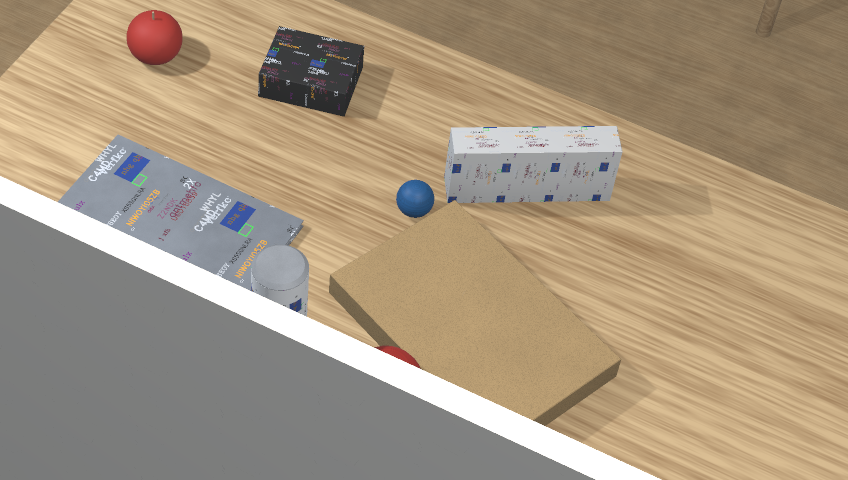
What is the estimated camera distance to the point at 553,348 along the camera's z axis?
166.3 cm

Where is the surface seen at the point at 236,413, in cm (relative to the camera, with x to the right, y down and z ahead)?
(-13.2, 12.2, 120.4)

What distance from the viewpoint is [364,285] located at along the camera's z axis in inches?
66.62

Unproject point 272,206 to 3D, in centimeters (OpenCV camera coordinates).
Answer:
(-15.7, -3.5, 177.3)

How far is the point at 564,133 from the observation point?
1.774 meters

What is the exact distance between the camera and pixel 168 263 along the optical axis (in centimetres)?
113.1

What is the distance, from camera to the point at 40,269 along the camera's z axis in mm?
1189

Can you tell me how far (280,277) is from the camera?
156.1 centimetres

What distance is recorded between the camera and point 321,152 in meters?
1.838

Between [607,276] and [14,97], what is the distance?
666 mm

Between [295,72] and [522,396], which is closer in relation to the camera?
[522,396]

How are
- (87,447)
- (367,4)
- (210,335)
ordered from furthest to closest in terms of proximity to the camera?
(367,4) → (87,447) → (210,335)

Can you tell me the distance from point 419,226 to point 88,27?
18.58 inches

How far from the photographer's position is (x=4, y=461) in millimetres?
1448

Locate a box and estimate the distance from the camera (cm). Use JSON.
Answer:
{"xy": [532, 164], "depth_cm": 176.9}

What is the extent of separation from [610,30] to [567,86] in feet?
0.563

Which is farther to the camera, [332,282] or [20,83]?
[20,83]

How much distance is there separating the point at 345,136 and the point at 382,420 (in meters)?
0.772
